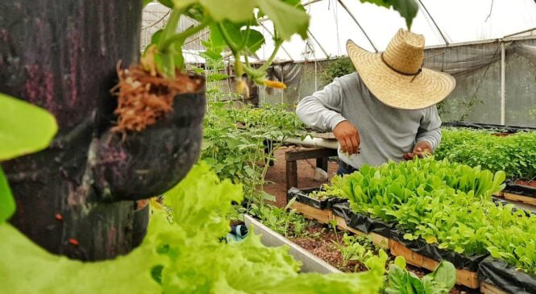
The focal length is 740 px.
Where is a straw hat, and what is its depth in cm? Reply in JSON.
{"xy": [401, 73], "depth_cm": 339.9}
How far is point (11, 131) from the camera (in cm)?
123.0
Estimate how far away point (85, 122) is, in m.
1.35
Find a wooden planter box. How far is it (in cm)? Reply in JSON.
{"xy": [391, 246], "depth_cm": 258.7}
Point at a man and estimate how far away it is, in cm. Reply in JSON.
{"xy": [381, 105], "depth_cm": 351.1}
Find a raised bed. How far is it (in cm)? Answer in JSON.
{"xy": [394, 240], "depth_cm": 256.6}
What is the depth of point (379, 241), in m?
2.64
